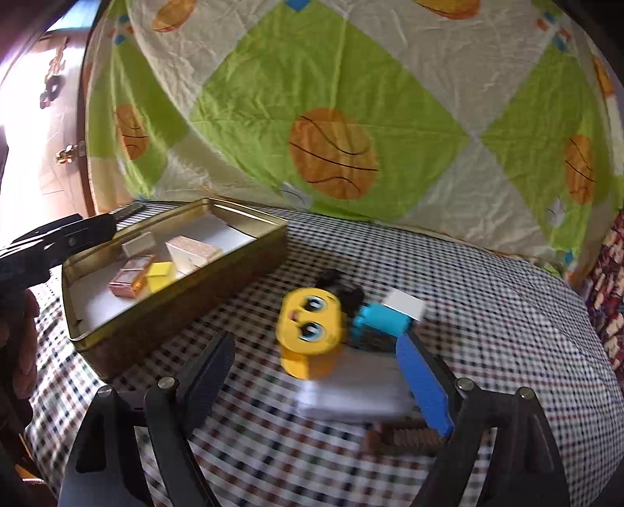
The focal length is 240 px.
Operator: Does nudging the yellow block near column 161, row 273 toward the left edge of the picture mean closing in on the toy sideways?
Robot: No
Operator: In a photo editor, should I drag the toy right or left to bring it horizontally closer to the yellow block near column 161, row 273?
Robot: Left
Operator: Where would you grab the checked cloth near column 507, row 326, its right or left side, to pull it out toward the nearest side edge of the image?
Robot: Right
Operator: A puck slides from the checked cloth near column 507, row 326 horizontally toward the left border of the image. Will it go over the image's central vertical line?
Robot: Yes
